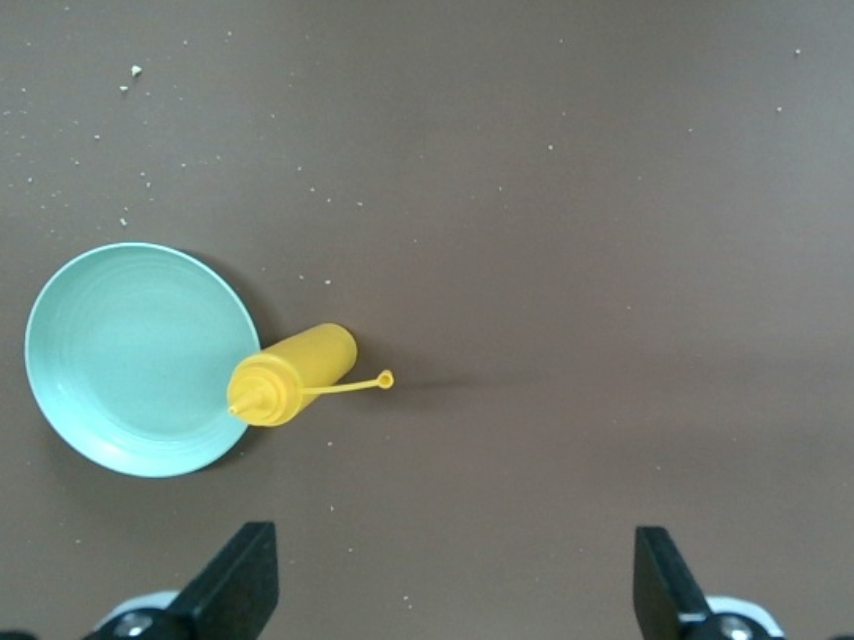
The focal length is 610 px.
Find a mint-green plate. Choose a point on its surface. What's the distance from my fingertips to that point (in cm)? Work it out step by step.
Where the fingertips would meet: pixel (461, 540), depth ≈ 16.4 cm
Mint-green plate: pixel (139, 334), depth ≈ 51.8 cm
Ahead = object depth − fingertip depth = 51.8 − 16.4 = 35.4 cm
Right of the fingertips ≈ -29.9 cm
Down from the fingertips ≈ -4.5 cm
Total distance = √(ahead² + right² + down²) = √(35.4² + (-29.9)² + (-4.5)²) = 46.6 cm
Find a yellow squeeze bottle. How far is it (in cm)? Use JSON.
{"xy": [279, 379], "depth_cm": 38.0}
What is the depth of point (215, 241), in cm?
50.9
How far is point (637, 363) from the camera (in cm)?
51.8
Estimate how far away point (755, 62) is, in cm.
48.1
